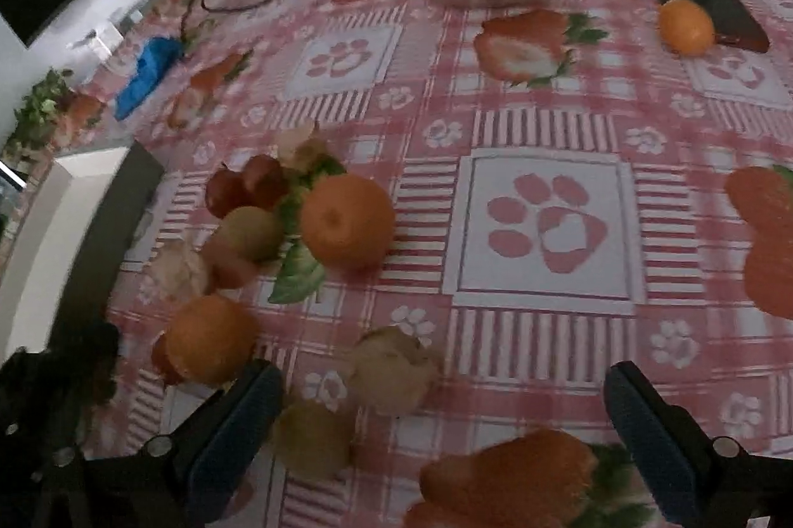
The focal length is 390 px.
<question>which direction does the beige fruit @ x=397, y=371 need to be dragged to reach the lone orange @ x=684, y=26, right or left?</question>
<answer>right</answer>
<question>In the image, is the lone orange @ x=684, y=26 down or up with respect to the beige fruit @ x=397, y=371?</question>
<answer>up</answer>
<question>Which horizontal direction in the frame leads the lone orange @ x=684, y=26 to the green fruit @ x=312, y=439?</question>
<answer>left</answer>
<question>Compared with 1.8 cm, is the beige fruit @ x=397, y=371 wider? (yes/no)</question>
<answer>Yes</answer>
